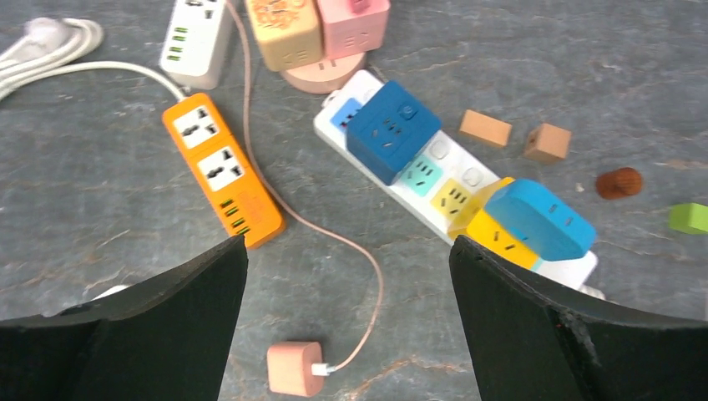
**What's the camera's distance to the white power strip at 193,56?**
approximately 36.0 cm

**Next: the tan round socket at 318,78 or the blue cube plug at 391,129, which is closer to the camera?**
the blue cube plug

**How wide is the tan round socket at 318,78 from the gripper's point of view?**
approximately 3.3 cm

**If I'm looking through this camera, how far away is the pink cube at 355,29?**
approximately 32.5 cm

